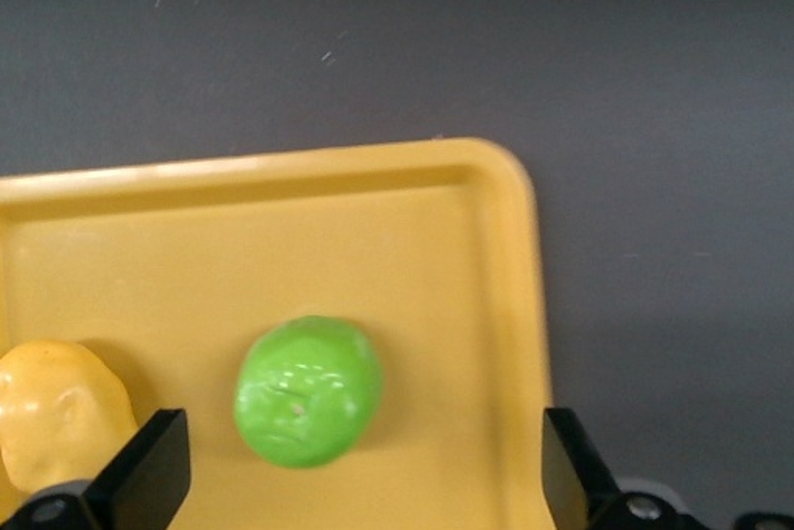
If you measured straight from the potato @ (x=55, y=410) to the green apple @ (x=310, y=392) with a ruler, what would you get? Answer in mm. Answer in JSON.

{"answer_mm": 130}

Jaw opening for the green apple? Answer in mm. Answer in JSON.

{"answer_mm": 69}

